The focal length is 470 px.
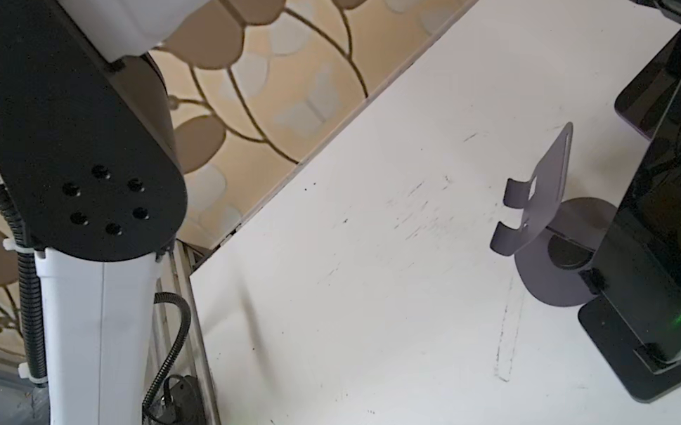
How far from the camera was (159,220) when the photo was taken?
0.721 feet

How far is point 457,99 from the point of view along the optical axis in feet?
1.61

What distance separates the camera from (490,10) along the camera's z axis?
0.53 m

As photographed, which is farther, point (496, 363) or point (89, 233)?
point (496, 363)

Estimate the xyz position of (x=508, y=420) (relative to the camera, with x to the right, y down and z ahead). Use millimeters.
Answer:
(118, 136, 313)

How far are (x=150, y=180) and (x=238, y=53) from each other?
0.38m

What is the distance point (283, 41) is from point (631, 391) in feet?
1.55

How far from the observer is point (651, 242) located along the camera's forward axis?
0.23 m

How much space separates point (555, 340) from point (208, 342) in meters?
0.37

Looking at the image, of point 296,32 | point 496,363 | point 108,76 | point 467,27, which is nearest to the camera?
point 108,76

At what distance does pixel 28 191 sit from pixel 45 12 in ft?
0.22

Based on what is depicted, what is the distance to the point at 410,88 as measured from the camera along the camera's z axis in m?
0.54

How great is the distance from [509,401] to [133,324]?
0.25m

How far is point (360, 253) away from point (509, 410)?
0.20 meters

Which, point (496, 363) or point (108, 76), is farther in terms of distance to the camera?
point (496, 363)

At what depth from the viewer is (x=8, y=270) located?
61.0cm

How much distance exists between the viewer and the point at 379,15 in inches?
23.28

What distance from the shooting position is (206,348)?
20.66 inches

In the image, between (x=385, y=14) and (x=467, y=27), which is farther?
(x=385, y=14)

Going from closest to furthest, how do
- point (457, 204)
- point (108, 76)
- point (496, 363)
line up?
point (108, 76)
point (496, 363)
point (457, 204)

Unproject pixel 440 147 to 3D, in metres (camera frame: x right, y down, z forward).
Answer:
(0.098, -0.056, 0.471)

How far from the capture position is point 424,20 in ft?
2.01

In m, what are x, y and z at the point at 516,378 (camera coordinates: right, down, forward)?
(0.127, 0.112, 0.325)
